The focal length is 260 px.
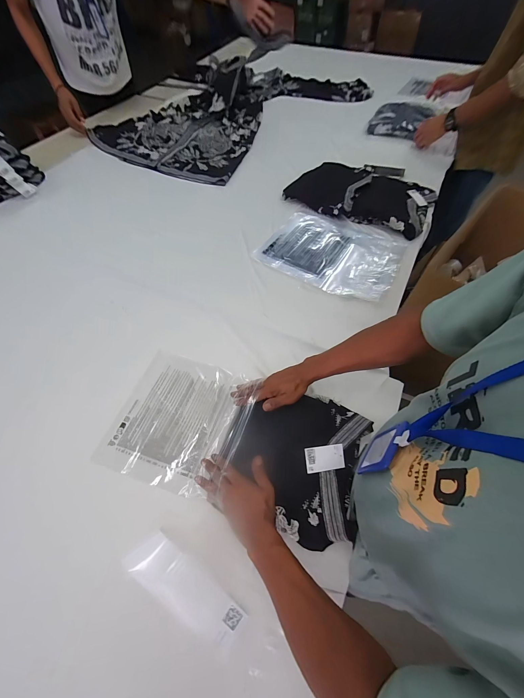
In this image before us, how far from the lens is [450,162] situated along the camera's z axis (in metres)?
1.140

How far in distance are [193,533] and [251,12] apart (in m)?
1.986

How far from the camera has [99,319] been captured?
0.808 meters

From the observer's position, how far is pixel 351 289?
0.750m

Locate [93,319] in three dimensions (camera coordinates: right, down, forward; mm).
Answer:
(-494, -78, 806)

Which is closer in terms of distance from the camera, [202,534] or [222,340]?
[202,534]

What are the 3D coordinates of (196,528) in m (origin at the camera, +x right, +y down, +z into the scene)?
(-0.121, 0.338, 0.465)

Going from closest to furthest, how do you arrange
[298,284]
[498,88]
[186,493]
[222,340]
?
[186,493], [222,340], [298,284], [498,88]

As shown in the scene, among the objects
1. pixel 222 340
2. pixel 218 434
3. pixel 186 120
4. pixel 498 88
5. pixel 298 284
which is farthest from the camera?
pixel 186 120

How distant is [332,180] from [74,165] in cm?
111.7

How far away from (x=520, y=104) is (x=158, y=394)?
1.579 metres

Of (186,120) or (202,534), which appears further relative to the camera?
(186,120)

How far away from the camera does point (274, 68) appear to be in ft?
5.592

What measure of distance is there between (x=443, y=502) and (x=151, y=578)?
0.477 metres

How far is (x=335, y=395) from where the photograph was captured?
592 millimetres

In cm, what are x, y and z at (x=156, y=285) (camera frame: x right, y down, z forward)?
(-33.4, -19.3, 86.6)

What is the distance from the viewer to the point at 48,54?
1.271 meters

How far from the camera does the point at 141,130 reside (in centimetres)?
137.7

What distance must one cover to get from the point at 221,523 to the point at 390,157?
166.7 centimetres

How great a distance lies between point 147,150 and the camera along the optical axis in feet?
4.129

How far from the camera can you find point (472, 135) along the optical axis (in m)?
1.070

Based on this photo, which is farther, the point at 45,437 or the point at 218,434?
the point at 45,437

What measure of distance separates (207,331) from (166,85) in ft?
6.081
